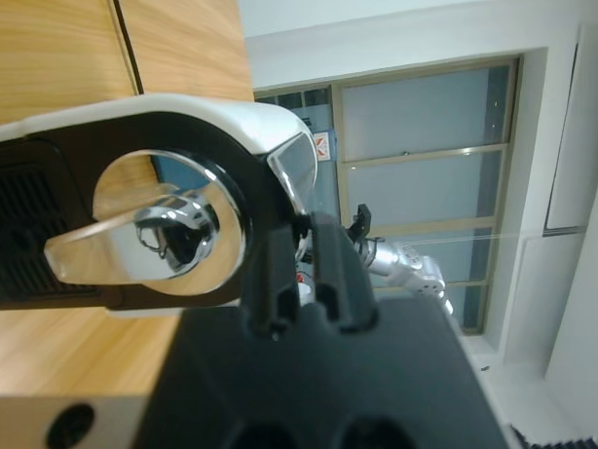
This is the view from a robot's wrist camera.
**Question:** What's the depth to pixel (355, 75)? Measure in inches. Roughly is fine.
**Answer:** 72

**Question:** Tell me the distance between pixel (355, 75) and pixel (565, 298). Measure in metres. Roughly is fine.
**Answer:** 2.18

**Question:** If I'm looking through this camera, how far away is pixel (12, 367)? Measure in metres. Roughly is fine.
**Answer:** 0.19

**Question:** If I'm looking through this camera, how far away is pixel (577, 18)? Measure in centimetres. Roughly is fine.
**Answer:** 149

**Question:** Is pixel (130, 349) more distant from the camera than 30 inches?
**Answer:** Nope.

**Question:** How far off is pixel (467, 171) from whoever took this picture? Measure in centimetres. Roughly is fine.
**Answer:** 208

